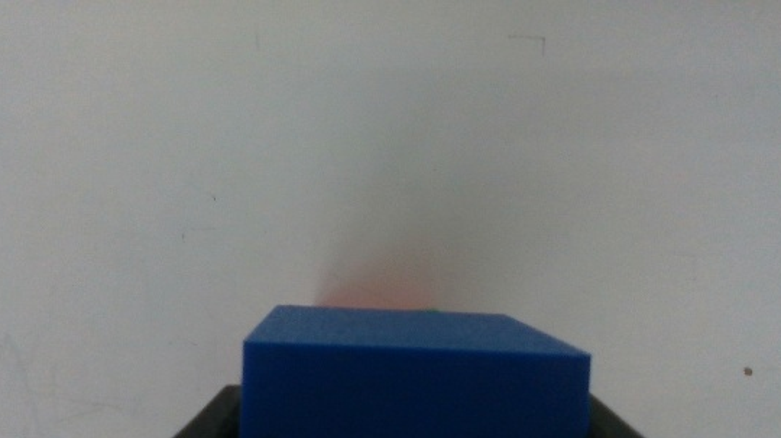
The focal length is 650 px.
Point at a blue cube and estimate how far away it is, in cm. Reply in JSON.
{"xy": [414, 419], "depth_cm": 9.6}
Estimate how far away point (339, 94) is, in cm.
26.0
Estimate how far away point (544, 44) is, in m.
0.262
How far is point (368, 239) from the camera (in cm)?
25.5
